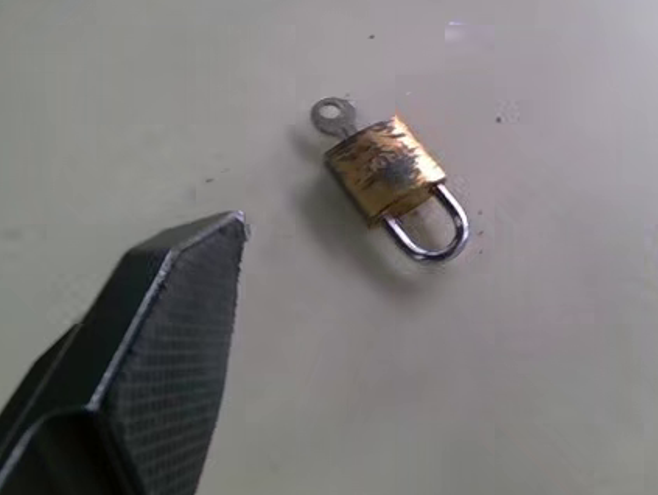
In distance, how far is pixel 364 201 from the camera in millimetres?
154

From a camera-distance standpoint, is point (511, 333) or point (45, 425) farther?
point (511, 333)

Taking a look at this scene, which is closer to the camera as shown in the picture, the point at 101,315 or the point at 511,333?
the point at 101,315

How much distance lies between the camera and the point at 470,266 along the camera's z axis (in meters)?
0.153

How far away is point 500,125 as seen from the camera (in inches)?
6.76

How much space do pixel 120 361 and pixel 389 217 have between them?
99mm

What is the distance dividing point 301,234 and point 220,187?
1.01 inches

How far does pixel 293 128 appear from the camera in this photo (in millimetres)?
174

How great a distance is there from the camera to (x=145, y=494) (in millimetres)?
67

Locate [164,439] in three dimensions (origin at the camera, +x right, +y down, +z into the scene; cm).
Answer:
(-1.8, 2.1, 7.0)

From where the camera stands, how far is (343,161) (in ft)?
0.520

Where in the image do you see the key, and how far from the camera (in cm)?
[333,114], 17.5 cm

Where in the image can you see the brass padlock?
(392, 168)

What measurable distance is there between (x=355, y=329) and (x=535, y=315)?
43 mm

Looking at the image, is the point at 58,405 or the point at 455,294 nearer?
the point at 58,405

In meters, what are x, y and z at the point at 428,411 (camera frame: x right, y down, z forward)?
(0.022, 0.036, 0.135)

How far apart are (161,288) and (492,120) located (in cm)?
12.7

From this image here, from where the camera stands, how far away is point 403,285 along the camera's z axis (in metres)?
0.152

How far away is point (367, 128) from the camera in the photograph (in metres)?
0.162
